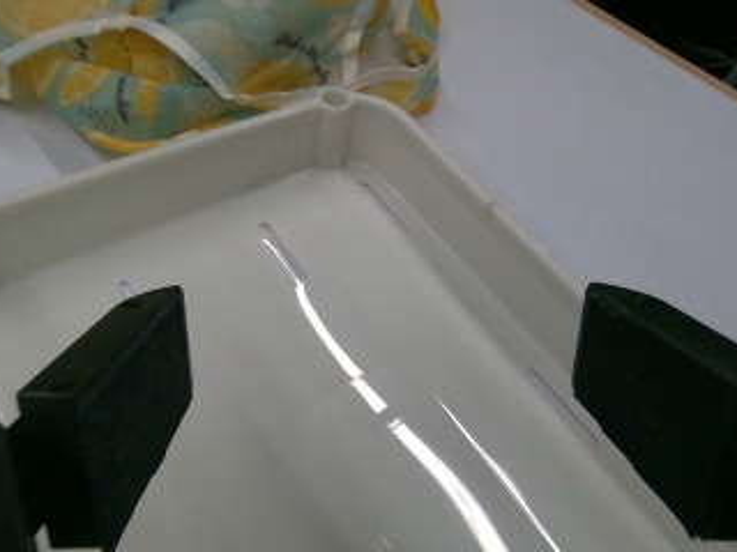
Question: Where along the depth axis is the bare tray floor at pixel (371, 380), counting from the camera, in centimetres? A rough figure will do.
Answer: 19 cm

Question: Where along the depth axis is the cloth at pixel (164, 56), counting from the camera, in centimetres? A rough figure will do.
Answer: 21 cm

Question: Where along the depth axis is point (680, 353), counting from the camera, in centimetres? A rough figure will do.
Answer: 7 cm

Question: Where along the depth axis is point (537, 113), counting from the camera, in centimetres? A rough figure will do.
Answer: 31 cm

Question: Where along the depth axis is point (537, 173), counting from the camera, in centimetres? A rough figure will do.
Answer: 28 cm

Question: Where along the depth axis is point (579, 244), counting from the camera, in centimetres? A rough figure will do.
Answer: 26 cm

